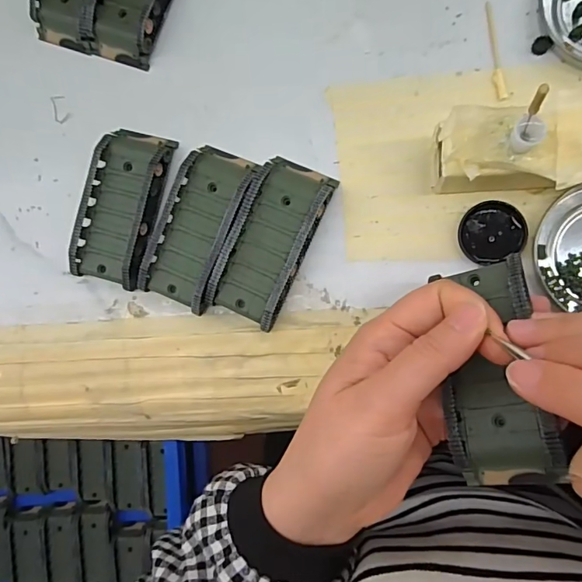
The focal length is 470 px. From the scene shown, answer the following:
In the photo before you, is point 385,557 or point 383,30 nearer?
point 385,557

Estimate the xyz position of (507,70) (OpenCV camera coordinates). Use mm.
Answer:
(125, -126, 265)

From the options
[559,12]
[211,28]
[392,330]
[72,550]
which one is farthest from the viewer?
[72,550]

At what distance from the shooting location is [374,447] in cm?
17.9

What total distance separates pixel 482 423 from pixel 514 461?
0.019m

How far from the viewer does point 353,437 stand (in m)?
0.180

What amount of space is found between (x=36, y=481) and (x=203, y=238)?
449mm

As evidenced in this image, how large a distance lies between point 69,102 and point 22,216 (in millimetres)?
83

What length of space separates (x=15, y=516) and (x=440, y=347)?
0.594 metres

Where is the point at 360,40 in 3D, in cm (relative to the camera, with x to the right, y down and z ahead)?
(4.2, -15.1, 28.4)

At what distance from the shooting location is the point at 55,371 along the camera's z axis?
303 millimetres

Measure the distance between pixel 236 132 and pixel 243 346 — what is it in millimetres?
134

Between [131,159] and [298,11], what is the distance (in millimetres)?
139

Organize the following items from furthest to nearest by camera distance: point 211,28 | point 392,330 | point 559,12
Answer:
point 211,28
point 559,12
point 392,330

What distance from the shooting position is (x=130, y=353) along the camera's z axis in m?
0.294

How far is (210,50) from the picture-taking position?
0.302 metres

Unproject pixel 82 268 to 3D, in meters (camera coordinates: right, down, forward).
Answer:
(-0.132, -0.014, 0.302)

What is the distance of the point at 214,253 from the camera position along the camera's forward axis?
27.6 cm

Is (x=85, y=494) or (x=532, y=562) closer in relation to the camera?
(x=532, y=562)

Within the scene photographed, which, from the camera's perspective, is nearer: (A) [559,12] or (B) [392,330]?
(B) [392,330]

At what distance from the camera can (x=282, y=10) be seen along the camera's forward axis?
0.296 m

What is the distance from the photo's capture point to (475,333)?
18.6cm

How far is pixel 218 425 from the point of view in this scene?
0.286 metres
